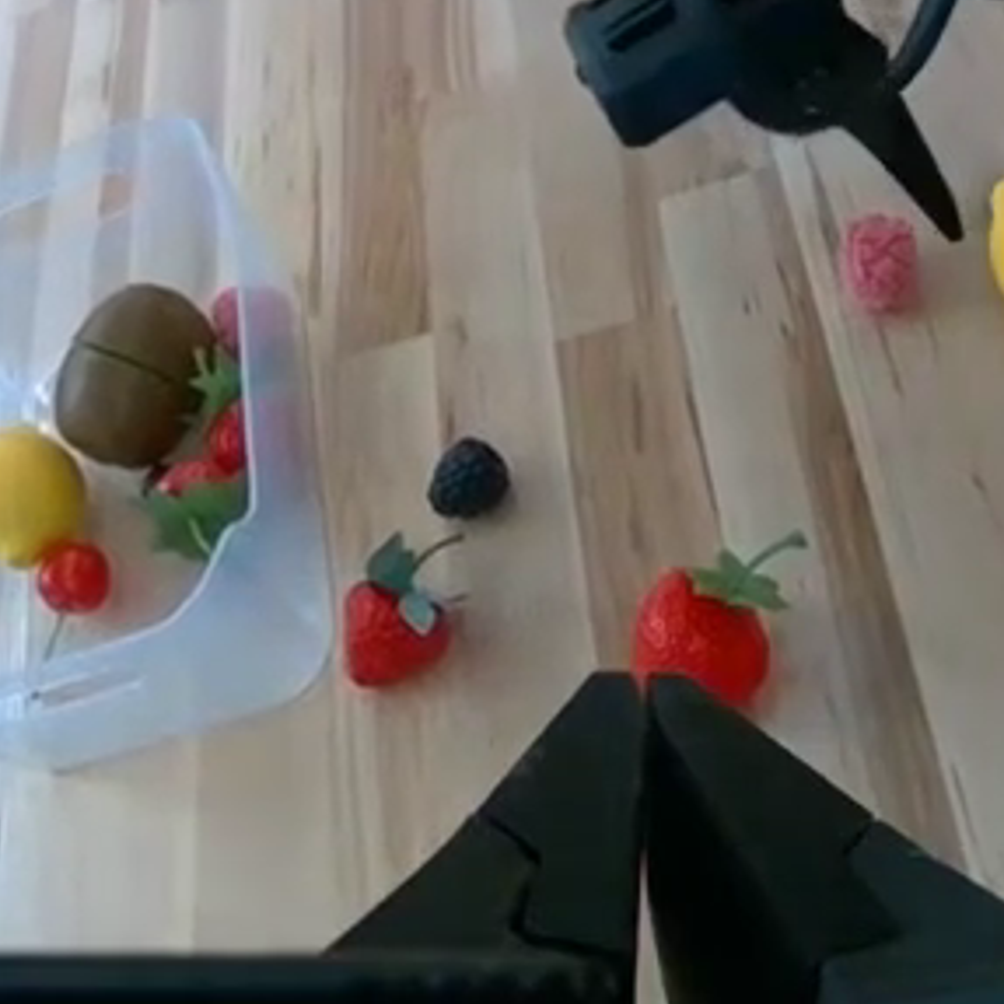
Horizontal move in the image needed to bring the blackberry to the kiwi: left.
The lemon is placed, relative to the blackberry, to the left in this shot.
